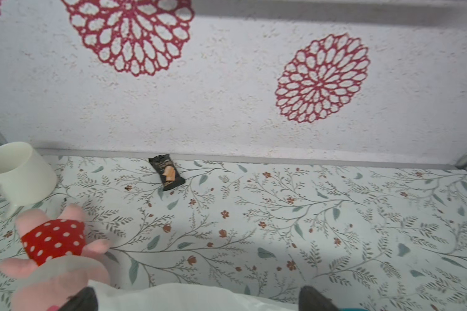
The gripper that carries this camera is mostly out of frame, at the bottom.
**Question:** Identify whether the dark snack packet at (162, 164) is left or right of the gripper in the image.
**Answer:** The dark snack packet at (162, 164) is positioned to the gripper's left.

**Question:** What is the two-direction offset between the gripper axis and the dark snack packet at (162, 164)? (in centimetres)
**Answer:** The alignment correction needed for the dark snack packet at (162, 164) in the end effector's frame is 9.0 cm to the left and 9.1 cm down.

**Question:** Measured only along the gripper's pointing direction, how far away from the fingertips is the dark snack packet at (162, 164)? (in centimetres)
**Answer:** Measured along the approach axis, the fingertips are short of the dark snack packet at (162, 164) by 36.1 cm.

